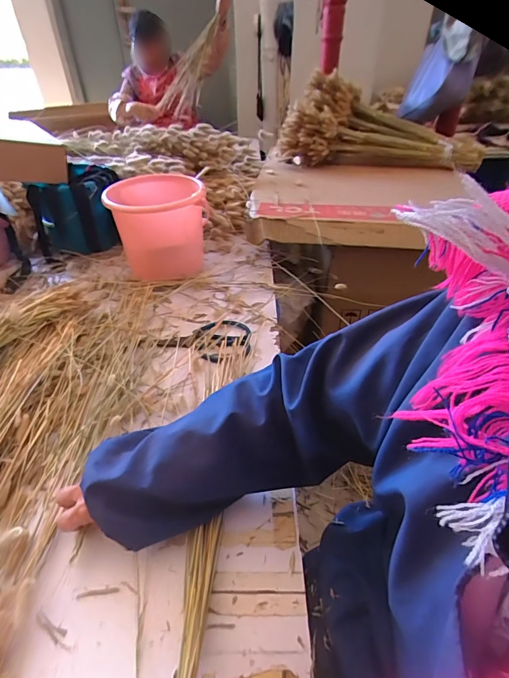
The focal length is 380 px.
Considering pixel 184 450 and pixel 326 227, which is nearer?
pixel 184 450

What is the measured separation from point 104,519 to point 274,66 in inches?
75.43

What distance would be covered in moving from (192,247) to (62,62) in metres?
2.150

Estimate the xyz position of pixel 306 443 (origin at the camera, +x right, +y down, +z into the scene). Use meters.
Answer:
(0.052, 0.105, 0.382)

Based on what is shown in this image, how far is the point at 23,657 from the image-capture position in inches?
14.00

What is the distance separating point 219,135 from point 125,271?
51.5 cm

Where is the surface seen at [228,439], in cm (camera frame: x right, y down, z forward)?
(-2.7, 10.4, 39.2)

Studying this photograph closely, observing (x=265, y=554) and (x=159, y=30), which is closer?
(x=265, y=554)

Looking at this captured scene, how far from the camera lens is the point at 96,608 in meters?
0.390

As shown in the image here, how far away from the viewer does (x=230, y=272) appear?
91.9cm

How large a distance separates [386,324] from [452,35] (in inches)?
50.41

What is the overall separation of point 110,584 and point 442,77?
1.557 metres

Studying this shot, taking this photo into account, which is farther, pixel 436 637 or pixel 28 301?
pixel 28 301

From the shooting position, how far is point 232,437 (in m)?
0.393

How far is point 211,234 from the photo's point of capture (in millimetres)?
1041

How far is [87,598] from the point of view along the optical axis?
395 mm

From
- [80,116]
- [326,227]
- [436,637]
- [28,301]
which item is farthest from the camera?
[80,116]

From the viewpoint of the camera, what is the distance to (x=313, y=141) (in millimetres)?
1123

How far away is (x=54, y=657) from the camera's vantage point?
0.358m

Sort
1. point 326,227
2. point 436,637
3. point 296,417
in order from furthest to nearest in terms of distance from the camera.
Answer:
point 326,227 → point 296,417 → point 436,637

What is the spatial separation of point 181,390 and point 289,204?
602 mm

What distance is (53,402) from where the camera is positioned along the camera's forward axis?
1.898 ft

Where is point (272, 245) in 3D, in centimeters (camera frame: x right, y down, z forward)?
(4.6, -23.4, 95.3)
